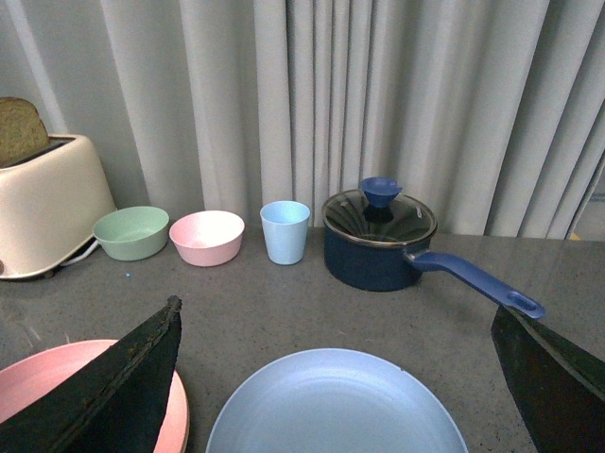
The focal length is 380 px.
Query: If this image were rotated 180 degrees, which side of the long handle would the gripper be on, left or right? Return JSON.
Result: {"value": "right"}
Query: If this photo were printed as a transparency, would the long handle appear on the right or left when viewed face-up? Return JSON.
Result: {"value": "right"}
